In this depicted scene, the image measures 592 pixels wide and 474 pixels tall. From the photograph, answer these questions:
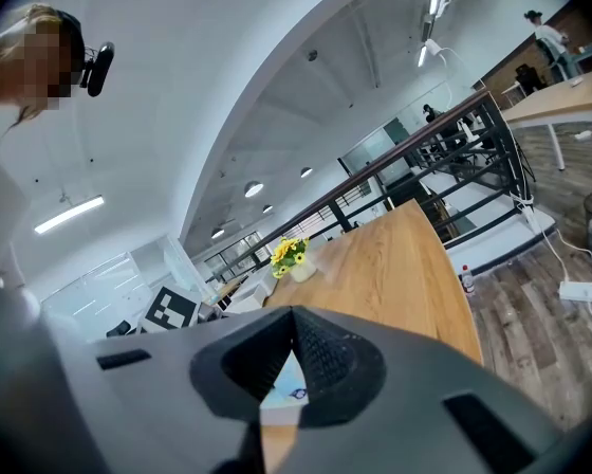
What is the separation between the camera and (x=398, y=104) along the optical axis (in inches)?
163.08

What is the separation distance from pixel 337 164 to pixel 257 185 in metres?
4.488

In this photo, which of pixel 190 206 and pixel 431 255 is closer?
pixel 431 255

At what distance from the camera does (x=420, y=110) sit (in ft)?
12.884

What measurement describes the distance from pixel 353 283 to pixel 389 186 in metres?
6.728

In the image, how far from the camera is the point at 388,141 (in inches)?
218.84

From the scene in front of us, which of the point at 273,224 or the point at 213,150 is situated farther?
the point at 273,224

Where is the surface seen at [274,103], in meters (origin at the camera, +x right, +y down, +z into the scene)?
(-0.505, -3.242, 3.125)

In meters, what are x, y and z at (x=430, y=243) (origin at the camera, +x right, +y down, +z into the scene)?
(0.313, 0.020, 0.310)

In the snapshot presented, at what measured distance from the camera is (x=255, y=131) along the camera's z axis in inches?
146.92

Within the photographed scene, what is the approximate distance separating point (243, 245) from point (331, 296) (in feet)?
22.912

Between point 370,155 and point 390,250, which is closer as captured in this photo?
point 390,250

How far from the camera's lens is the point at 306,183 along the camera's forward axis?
7.417 m

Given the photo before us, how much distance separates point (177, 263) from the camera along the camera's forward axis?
2.957m

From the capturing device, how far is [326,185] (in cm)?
700.7

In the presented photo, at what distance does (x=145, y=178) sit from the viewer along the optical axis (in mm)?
2508

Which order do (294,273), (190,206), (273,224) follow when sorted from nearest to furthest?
(294,273) → (190,206) → (273,224)

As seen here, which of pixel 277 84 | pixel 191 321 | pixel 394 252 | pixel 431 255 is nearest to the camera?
pixel 191 321

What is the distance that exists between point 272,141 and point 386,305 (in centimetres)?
545.3

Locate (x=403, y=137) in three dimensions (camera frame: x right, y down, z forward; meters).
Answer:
(4.427, -4.002, 5.134)

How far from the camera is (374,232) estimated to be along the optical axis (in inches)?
23.77

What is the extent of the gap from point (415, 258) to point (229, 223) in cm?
610.2

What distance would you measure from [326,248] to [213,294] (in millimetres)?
1461
